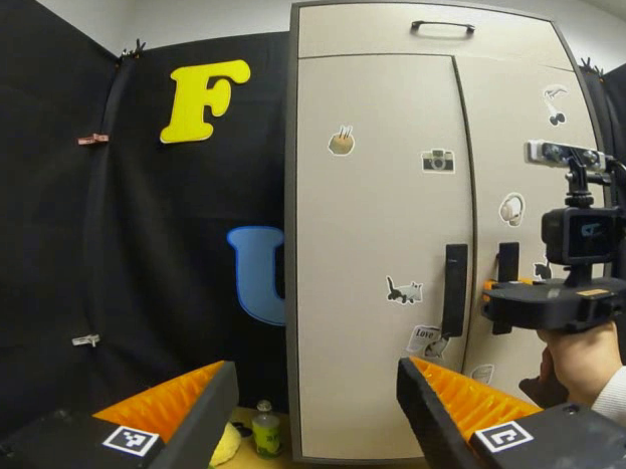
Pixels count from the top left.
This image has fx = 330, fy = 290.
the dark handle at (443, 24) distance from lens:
420 mm.
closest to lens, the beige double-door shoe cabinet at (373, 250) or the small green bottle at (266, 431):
The beige double-door shoe cabinet.
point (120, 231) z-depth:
903 mm.
